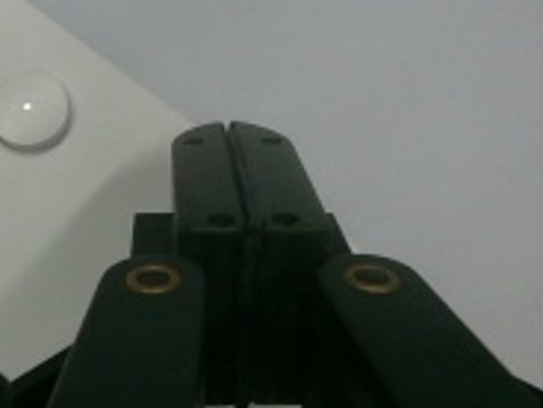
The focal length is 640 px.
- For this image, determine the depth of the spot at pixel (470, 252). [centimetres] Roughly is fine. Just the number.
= 15
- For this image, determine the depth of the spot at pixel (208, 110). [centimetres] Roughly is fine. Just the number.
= 15
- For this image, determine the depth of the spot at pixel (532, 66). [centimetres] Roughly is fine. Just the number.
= 17
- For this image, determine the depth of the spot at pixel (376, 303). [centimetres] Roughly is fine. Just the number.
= 7
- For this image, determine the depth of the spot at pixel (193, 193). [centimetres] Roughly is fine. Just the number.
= 9
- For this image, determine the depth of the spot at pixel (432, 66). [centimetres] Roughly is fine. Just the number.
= 17
